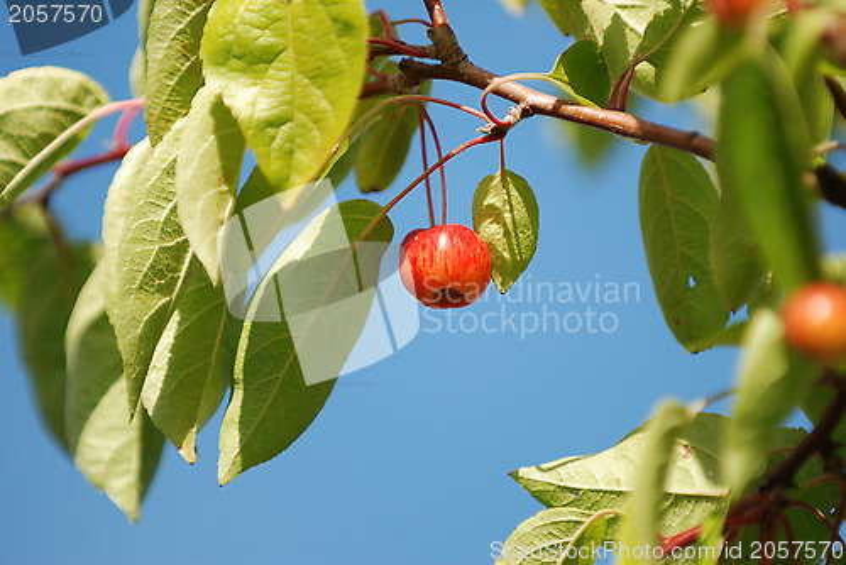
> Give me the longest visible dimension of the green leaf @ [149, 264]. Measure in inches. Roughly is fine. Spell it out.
three inches
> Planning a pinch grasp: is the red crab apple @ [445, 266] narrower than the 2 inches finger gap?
yes
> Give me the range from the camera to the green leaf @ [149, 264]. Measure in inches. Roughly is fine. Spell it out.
thirteen inches
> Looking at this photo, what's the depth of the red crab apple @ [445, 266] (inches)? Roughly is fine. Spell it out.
thirteen inches
